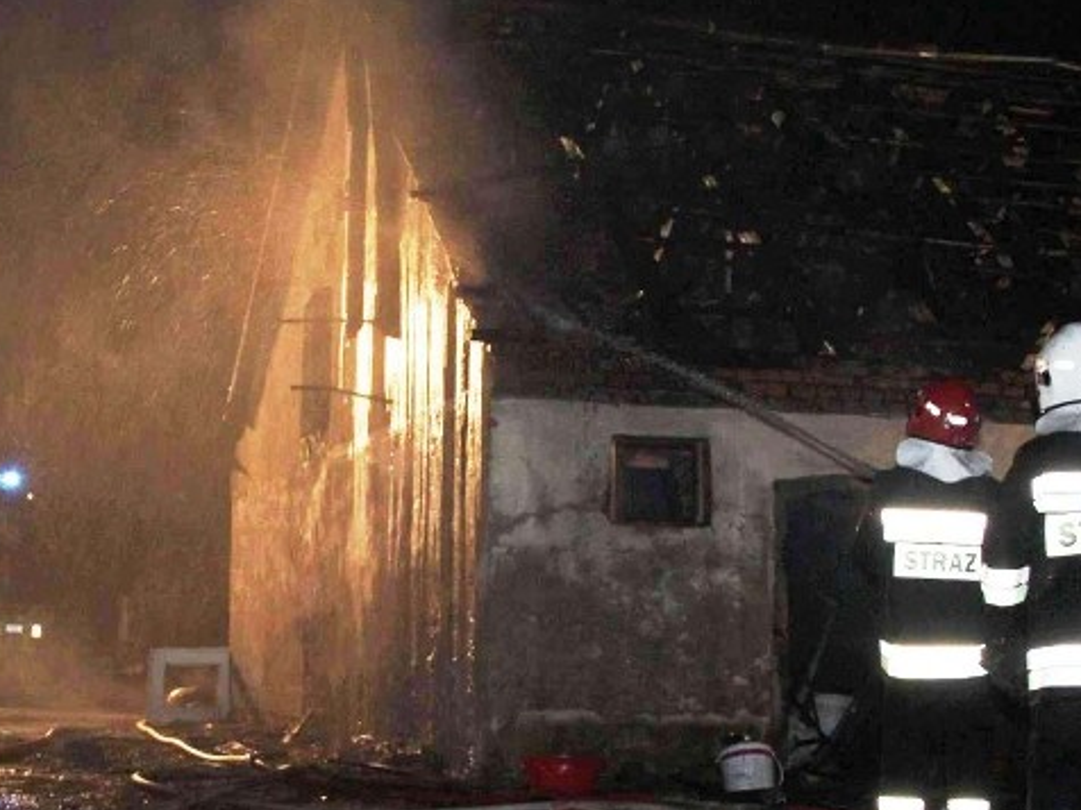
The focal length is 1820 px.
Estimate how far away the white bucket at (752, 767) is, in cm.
948.4
